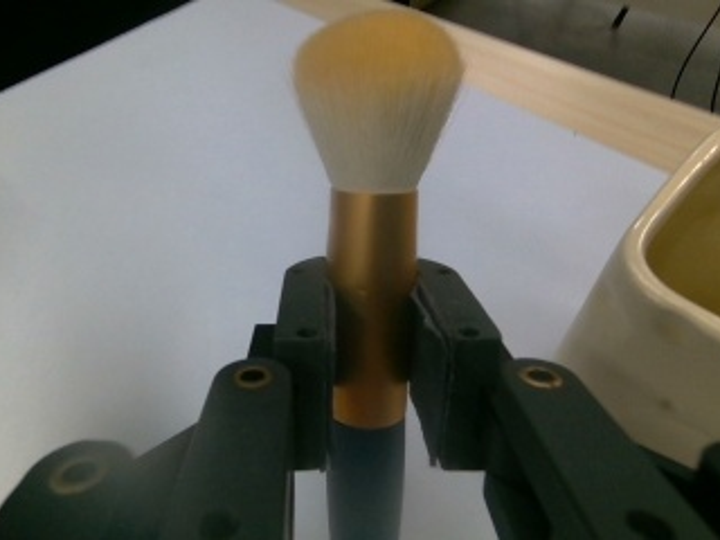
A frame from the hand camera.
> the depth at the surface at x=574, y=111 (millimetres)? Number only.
362
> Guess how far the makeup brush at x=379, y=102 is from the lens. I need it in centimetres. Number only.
6.9
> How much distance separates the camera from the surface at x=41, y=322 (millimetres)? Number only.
250
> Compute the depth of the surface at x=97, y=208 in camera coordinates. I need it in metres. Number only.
0.303
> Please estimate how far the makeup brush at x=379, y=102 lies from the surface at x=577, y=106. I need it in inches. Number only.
13.7
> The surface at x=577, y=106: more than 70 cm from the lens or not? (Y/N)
N
